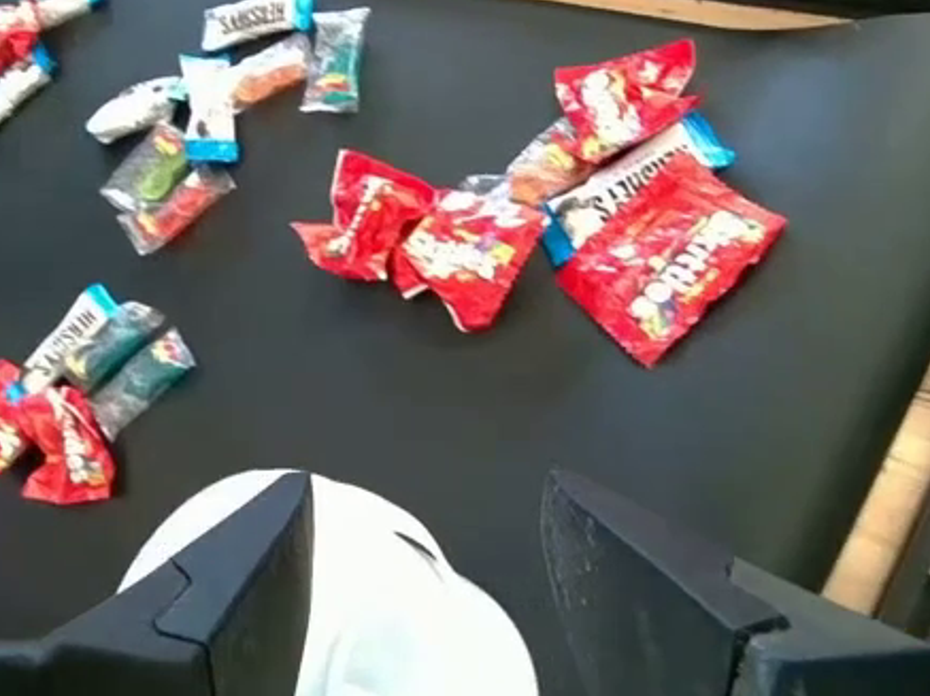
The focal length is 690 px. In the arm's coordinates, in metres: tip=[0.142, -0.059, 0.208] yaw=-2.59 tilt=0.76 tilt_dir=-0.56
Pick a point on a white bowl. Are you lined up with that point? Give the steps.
White bowl: at (392, 658)
Spot straight below the gripper: (590, 562)
Gap right in the image ≈ -0.090 m
Gap up in the image ≈ -0.042 m
Image right, in the arm's axes = (cos(yaw), sin(yaw)) = (cos(-2.59), sin(-2.59)) = (-0.852, -0.524)
Image up, in the arm's axes = (-sin(yaw), cos(yaw)) = (0.524, -0.852)
Move = gap right · image right + gap up · image up = -0.090 · (-0.852, -0.524) + (-0.042) · (0.524, -0.852) = (0.055, 0.083) m
New position = tip + move = (0.142, -0.059) + (0.055, 0.083) = (0.197, 0.024) m
Distance to move = √(0.055² + 0.083²) = 0.100 m
Lined up (within 0.02 m)? 0.100 ≥ 0.02, so no
